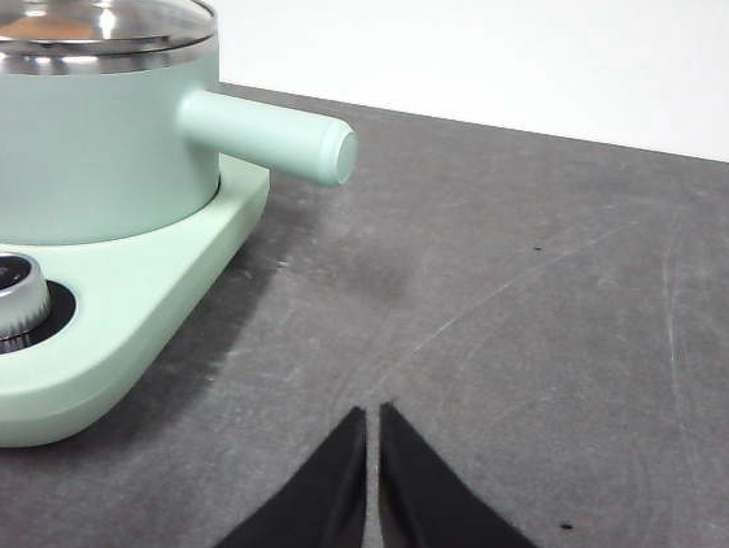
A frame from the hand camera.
Depth of the spot at pixel column 123, row 152 from the viewer? Round it. Spell it out. twenty-seven centimetres
How far apart are the spot at pixel column 522, row 231 and the spot at pixel column 306, row 368 in real space, point to point? Round it. Spell it out. twenty-four centimetres
depth from camera for the spot at pixel column 152, row 153
Round it. Spell it out. twenty-eight centimetres
What's the camera depth reading for the spot at pixel column 280, row 181? Round it. Spell it out. forty-nine centimetres
Where along the depth axis is the spot at pixel column 522, row 231, counting from the camera? Round it. Spell it out. forty-seven centimetres
